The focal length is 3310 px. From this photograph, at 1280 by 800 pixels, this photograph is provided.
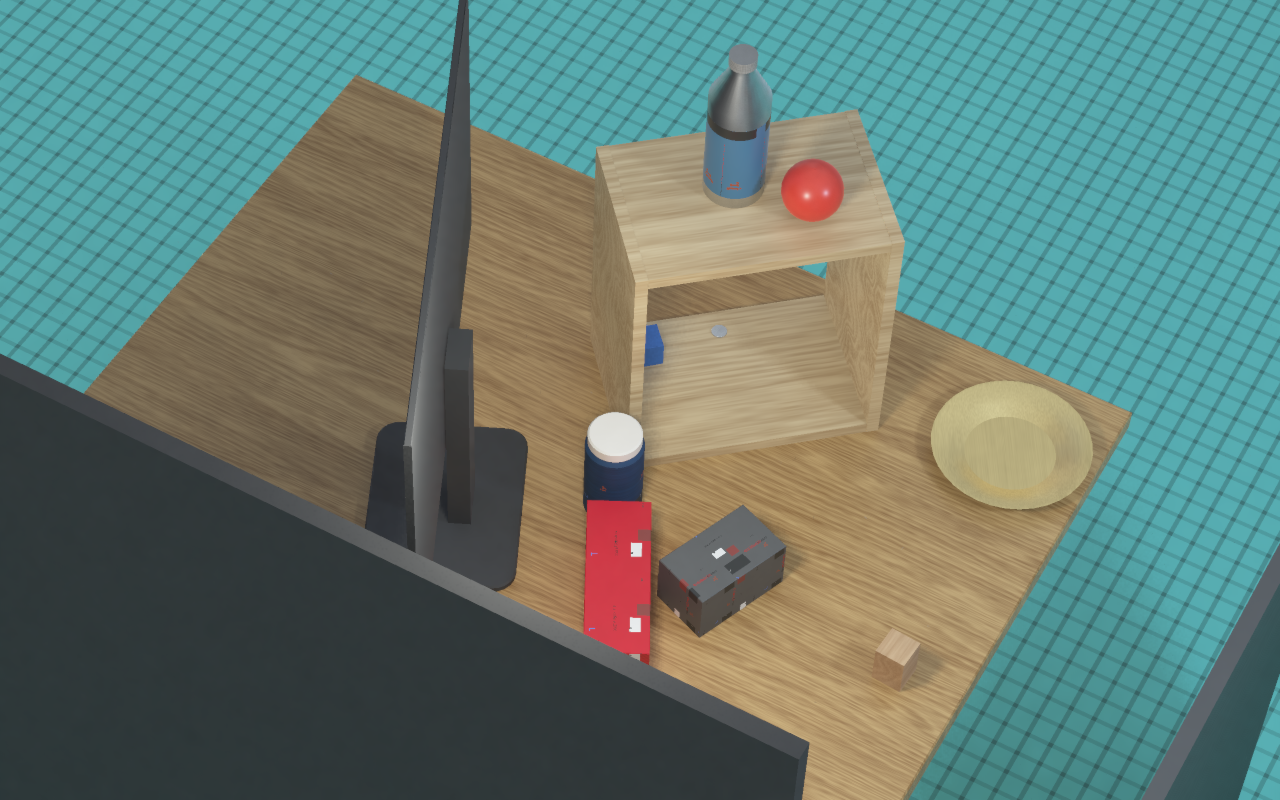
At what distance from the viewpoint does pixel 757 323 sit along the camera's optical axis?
12.518 feet

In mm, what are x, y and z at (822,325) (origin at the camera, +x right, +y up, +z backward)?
(211, 86, -3817)

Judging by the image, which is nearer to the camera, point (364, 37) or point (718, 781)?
point (718, 781)

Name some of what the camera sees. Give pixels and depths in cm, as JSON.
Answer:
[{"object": "box", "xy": [618, 575], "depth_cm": 351.9}, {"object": "block", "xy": [895, 660], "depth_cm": 348.8}]

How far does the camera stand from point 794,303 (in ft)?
12.585

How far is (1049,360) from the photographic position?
15.310ft

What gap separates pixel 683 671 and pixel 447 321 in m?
0.455

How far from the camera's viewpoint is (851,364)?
3.760 m

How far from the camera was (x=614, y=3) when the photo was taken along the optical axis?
5.079 metres

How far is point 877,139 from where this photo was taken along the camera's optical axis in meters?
4.919

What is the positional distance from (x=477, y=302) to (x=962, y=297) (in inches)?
43.54

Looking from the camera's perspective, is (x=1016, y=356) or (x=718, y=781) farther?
(x=1016, y=356)

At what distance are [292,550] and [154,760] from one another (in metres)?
0.560

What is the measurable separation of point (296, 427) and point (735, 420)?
494 mm

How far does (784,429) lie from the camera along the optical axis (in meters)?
3.721

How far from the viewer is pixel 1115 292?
4.748 metres

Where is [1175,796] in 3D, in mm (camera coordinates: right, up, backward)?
(555, -411, -3423)

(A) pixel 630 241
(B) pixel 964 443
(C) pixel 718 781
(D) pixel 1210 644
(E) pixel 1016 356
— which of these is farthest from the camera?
(E) pixel 1016 356
